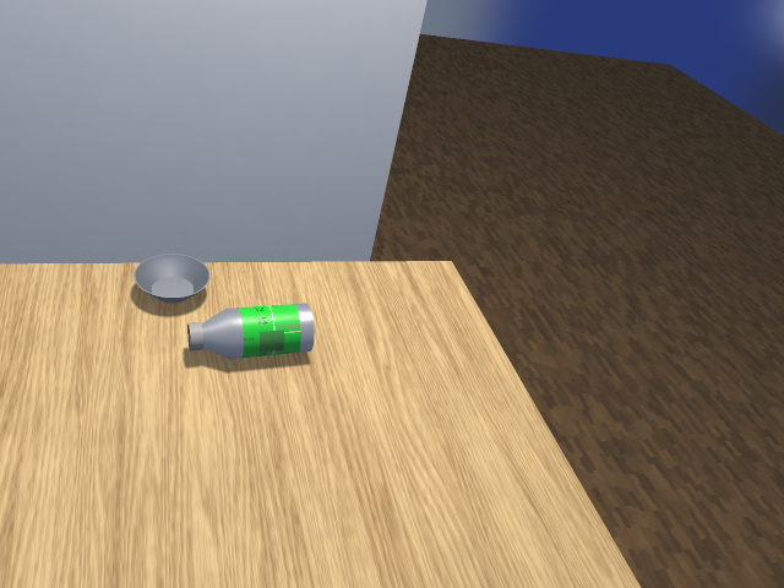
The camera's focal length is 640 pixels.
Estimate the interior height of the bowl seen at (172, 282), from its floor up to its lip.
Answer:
2.1 cm
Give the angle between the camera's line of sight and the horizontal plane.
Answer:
37°
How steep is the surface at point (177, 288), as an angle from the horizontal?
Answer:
0°
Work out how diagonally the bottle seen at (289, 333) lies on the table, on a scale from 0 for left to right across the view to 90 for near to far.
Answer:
20°
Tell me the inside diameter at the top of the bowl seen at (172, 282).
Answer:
8.2 cm
